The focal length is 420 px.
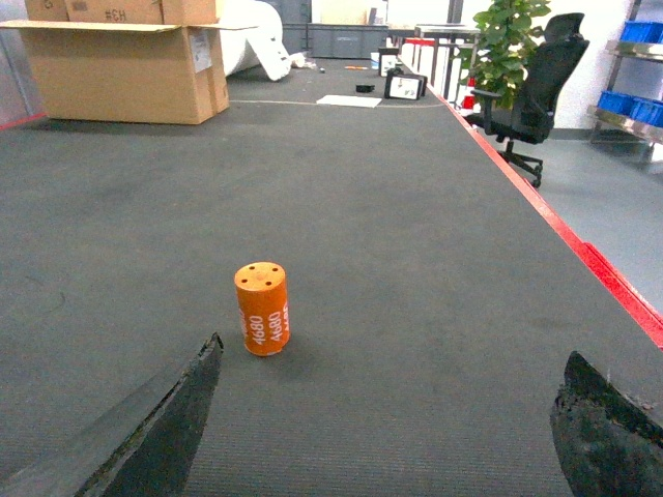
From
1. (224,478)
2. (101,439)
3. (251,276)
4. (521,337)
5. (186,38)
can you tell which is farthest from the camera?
(186,38)

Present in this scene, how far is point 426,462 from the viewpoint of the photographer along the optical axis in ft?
1.040

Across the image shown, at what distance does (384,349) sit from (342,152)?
65.9 cm

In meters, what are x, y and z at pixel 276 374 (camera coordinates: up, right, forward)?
(-0.107, -0.058, 0.383)

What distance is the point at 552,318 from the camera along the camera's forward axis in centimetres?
46.5

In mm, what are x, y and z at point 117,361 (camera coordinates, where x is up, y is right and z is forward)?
(-99, -209, 391)

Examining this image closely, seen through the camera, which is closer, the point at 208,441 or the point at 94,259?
the point at 208,441

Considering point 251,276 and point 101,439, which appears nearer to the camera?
point 101,439

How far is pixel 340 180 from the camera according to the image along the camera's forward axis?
32.39 inches

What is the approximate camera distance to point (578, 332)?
0.445m

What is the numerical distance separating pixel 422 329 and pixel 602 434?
362mm

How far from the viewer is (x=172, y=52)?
3.492 ft

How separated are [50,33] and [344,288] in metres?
1.123

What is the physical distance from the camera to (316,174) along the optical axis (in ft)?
2.784

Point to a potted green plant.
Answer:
(505, 47)

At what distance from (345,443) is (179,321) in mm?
222

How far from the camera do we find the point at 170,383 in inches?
3.24

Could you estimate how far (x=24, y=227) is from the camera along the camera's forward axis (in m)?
0.624
